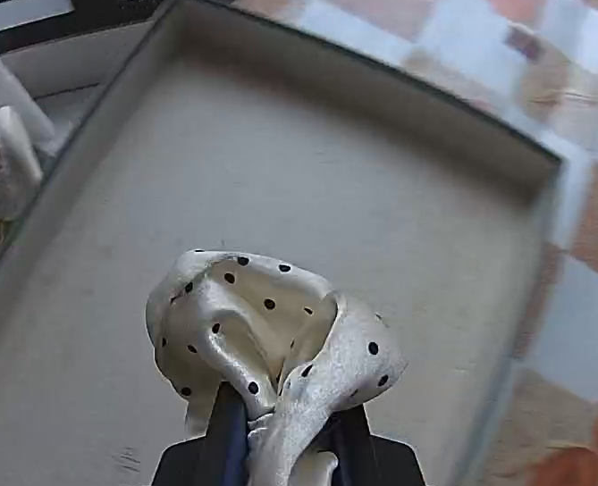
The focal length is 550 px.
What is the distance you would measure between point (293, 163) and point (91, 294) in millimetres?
114

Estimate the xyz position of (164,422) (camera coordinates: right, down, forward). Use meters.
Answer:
(-0.058, 0.077, 0.225)

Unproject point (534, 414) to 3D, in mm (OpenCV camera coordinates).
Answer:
(114, 82, 242)

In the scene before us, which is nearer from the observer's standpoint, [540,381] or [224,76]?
[540,381]

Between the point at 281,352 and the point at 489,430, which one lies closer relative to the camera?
the point at 281,352

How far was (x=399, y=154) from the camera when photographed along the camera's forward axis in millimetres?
272

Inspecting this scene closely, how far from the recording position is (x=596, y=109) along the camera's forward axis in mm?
302

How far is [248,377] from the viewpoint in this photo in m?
0.107

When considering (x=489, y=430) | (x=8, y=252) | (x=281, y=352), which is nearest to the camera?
(x=281, y=352)

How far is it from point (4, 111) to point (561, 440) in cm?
69.2

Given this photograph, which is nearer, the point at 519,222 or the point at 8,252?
the point at 8,252

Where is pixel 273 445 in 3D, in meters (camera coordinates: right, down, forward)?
(-0.005, 0.036, 0.093)

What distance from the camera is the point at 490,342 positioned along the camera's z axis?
0.790 feet

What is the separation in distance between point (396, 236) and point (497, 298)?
5.8 centimetres

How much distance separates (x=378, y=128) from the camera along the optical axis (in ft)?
0.903

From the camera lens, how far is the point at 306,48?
0.258 metres

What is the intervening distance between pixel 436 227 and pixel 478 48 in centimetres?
12.4

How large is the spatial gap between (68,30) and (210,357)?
2.765 ft

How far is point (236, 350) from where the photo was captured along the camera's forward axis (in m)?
0.113

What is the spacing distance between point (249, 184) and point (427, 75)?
0.394 feet

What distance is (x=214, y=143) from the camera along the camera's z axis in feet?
0.876

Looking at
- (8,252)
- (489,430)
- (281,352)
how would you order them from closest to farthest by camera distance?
(281,352), (8,252), (489,430)

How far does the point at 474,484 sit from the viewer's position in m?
0.230
